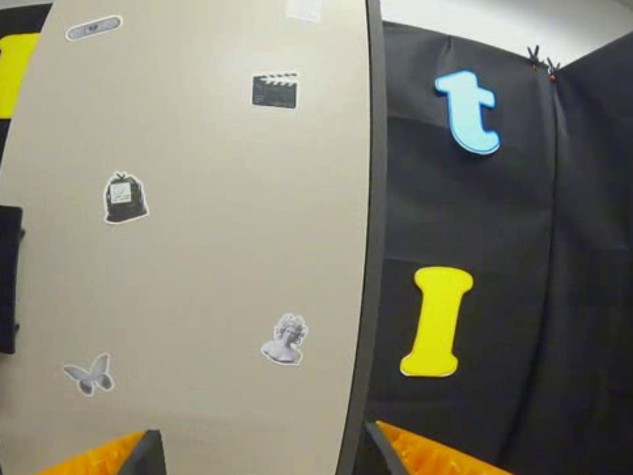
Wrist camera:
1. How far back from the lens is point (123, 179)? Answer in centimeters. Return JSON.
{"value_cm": 29.8}
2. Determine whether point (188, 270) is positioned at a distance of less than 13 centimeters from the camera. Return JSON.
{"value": false}
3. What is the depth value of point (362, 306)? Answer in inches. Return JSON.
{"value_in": 12.4}
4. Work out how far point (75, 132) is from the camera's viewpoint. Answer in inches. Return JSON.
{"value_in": 11.7}
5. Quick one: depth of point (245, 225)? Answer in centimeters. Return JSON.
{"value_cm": 30.9}
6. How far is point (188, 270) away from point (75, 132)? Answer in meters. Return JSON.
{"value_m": 0.165}
